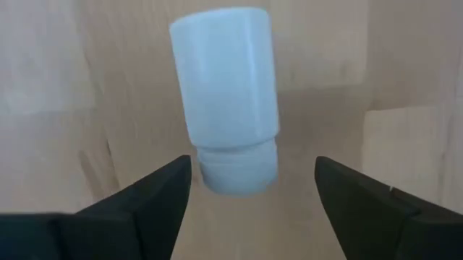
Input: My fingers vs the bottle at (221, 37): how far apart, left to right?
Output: 14 mm left
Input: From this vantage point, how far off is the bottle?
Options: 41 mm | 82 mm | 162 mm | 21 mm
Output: 82 mm
